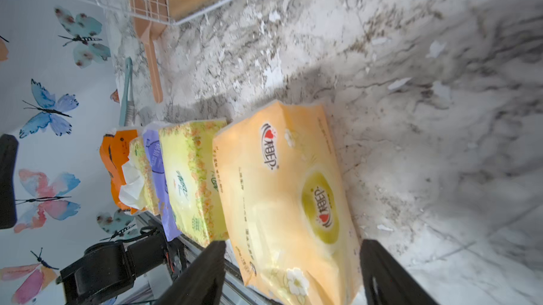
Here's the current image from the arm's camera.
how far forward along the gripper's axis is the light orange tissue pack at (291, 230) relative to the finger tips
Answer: 0.016 m
